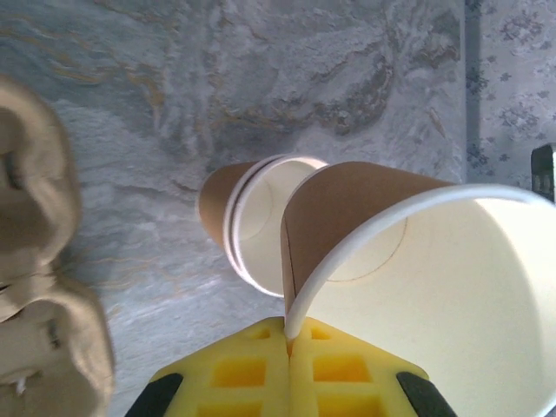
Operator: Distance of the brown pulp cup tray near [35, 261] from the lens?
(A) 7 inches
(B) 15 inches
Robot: A
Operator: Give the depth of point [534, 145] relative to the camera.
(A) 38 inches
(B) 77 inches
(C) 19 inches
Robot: C
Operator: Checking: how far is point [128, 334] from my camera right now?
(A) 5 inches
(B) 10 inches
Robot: B
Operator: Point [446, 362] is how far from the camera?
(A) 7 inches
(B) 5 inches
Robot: B
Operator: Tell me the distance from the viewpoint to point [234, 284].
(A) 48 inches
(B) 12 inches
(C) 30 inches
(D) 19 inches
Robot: B
